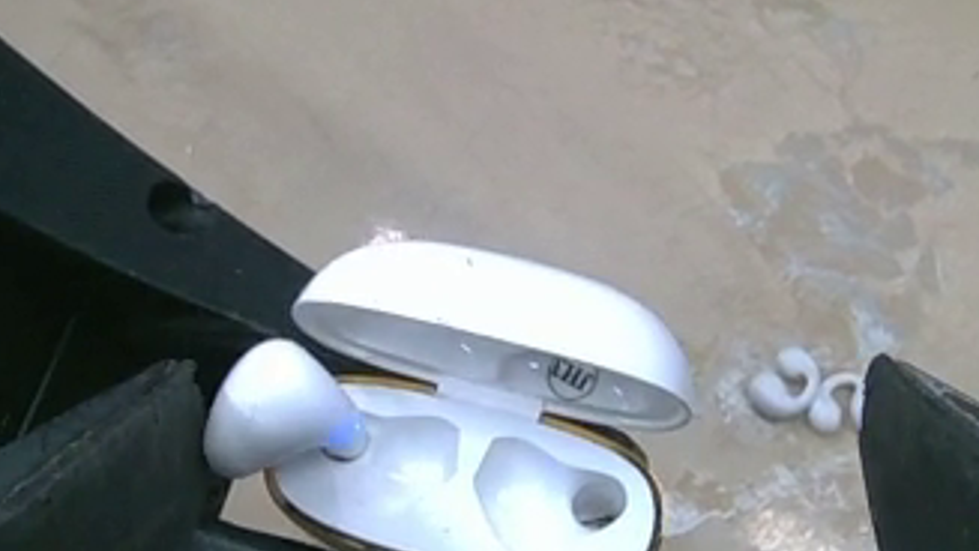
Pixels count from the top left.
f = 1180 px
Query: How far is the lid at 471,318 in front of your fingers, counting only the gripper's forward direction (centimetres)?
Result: 0.5 cm.
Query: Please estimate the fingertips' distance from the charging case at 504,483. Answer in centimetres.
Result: 1.6 cm.
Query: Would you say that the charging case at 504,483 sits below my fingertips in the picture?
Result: Yes.
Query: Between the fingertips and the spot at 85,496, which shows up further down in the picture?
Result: The spot at 85,496.
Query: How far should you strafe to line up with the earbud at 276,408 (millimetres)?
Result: 32 mm to the left.
